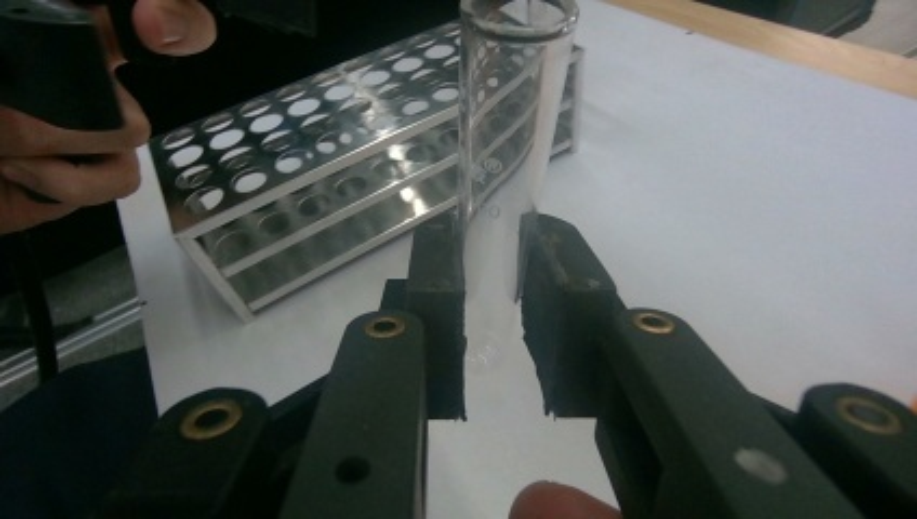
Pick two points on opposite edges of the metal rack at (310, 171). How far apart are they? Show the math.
Actual size ≈ 11.3 cm
Opposite edges: (297, 83), (365, 252)
Apparent size = √((365 − 297)² + (252 − 83)²) = 182 px
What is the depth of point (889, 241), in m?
0.24
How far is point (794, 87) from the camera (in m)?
0.35
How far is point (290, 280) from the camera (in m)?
0.27
